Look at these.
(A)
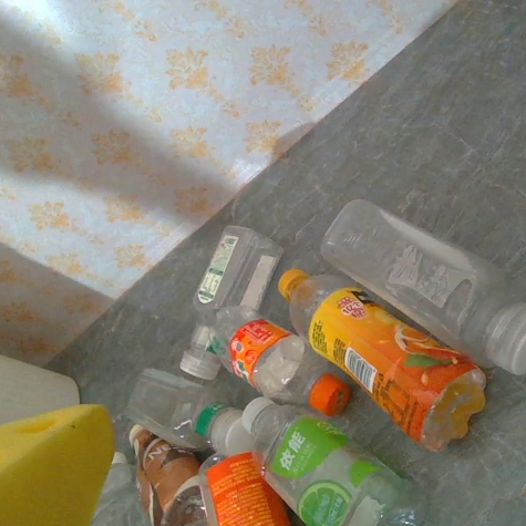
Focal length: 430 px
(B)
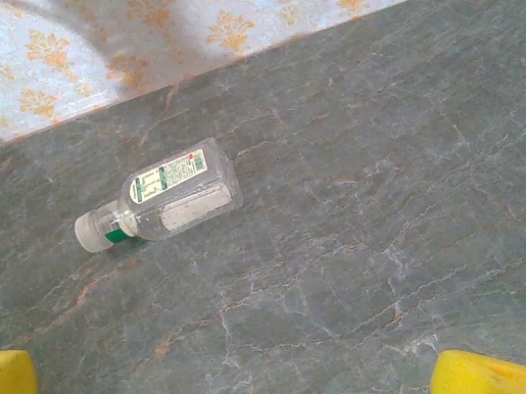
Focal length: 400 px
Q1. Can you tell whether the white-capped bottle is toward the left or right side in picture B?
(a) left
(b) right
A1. a

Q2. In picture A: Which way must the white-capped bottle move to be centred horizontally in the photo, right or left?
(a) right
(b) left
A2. b

